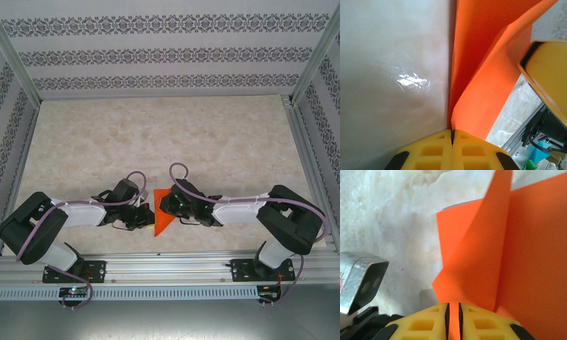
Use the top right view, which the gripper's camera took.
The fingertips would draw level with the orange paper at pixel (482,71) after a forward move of 0.018 meters.
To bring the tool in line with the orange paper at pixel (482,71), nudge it right.
